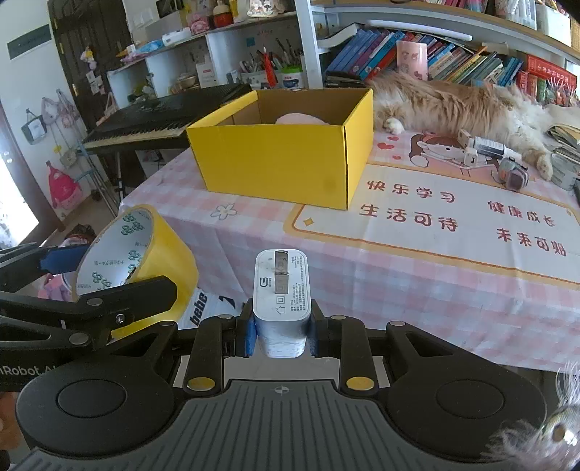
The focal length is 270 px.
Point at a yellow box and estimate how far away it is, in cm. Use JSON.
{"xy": [246, 154], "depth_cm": 34.7}
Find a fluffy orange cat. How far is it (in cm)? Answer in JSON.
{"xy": [431, 108], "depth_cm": 45.9}
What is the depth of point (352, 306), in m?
0.340
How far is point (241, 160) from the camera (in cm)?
35.8
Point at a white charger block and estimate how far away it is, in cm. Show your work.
Location: (282, 306)
Edges: (253, 303), (311, 303)
Size in the image = 311 - 253 = 58 px
Real size ~ 2.4 cm
Depth = focal length * real size / size in the image = 270 * 2.4 / 58 = 11.2 cm
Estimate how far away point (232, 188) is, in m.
0.409
